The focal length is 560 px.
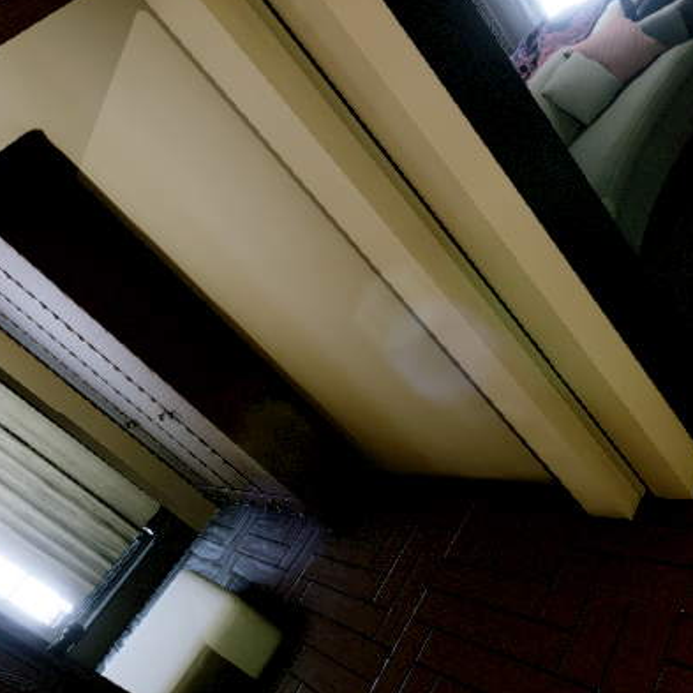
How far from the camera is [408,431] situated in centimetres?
262

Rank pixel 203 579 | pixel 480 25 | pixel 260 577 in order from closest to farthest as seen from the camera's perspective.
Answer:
1. pixel 480 25
2. pixel 203 579
3. pixel 260 577

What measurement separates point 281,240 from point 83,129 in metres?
0.94

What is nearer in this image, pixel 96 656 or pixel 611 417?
pixel 611 417

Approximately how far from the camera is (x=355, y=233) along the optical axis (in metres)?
1.59

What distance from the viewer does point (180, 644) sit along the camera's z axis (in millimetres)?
2553

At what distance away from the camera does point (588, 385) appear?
1649 millimetres

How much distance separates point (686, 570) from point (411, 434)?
4.16ft

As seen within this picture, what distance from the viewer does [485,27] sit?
1659 mm

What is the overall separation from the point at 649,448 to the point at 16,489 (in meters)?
4.00

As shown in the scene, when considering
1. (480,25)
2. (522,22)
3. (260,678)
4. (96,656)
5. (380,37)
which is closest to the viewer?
(380,37)

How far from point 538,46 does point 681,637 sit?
240 inches

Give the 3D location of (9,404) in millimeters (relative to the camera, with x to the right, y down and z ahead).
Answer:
(-2383, 429, 3970)

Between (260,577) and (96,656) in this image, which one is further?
(96,656)

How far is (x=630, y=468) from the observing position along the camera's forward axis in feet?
6.15

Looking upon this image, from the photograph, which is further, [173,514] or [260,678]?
[173,514]

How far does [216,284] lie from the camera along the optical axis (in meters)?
2.63

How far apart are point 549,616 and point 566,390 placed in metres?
0.75

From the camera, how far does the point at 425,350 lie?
6.76 ft

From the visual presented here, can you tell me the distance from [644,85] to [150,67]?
9.85 ft

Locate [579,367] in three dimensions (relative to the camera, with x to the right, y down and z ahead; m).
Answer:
(0.67, 0.07, 1.62)

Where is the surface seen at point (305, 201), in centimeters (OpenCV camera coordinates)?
(-13, -45, 184)

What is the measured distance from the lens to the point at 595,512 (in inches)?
76.0
